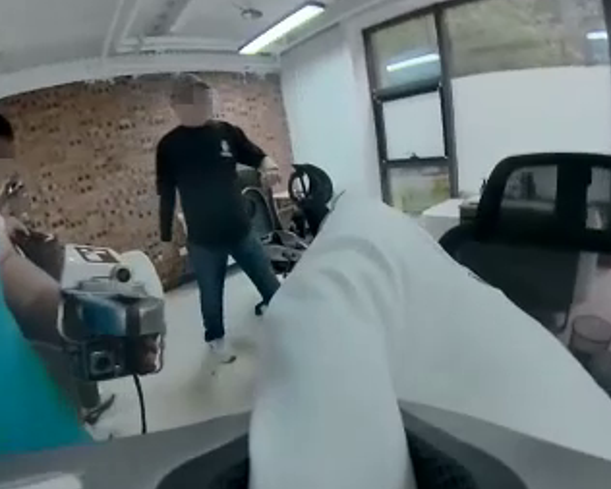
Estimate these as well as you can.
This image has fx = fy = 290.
### How far is point (395,118) from me, looking through this camera? Use m. Roughly is fine. Return JSON.
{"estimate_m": 3.2}

### How far is point (468,118) from me, looking through this camera? Use m. Roughly is fine. Return JSON.
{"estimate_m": 2.5}

### How far is point (116,426) from me, looking through this camera? Use m. Roughly is fine. Return JSON.
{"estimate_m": 1.4}

### How far is point (87,265) from me, looking through this camera? Use m. Roughly is fine. Return JSON.
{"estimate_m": 0.3}

### How far is point (350,155) from me, looking through this camera? Use m. Roughly is fine. Return JSON.
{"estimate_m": 3.5}

### How far is point (441,33) from me, looking through this camera? Use m. Roughly is fine. Return JSON.
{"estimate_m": 2.4}

